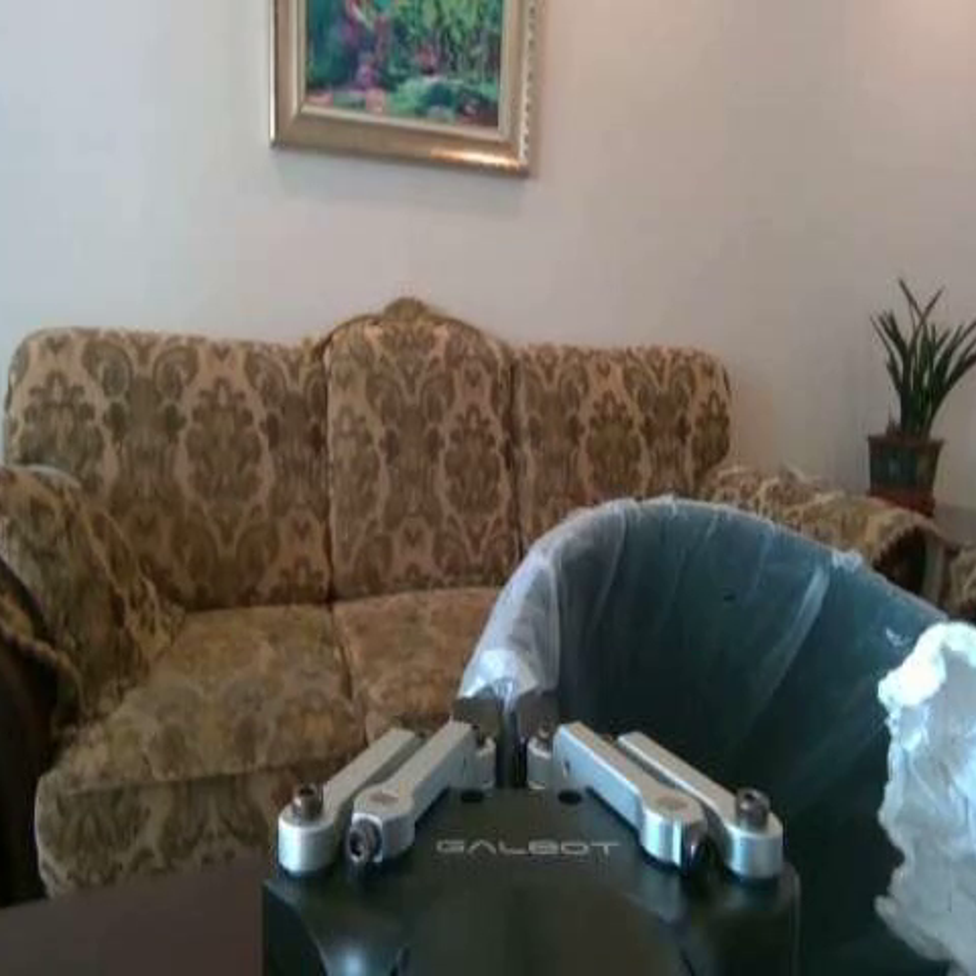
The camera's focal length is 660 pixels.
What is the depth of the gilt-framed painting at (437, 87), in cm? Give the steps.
True size ~ 79.4 cm
Edge pixels: (275, 87), (533, 87)
Size in pixels = 533 - 275 = 258 px
Distance from the camera = focal length * true size / size in pixels = 660 * 79.4 / 258 = 203.1 cm
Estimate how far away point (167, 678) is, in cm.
125.0
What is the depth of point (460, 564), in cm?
181.3
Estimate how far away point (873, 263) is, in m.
2.697
